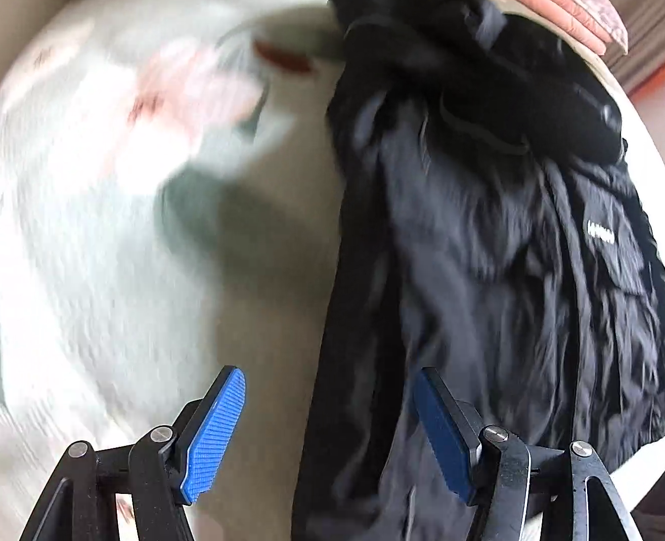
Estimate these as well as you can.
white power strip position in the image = no white power strip visible
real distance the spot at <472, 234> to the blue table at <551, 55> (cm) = no blue table in this image
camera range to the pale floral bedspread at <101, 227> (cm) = 18.3
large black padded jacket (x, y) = <500, 267>
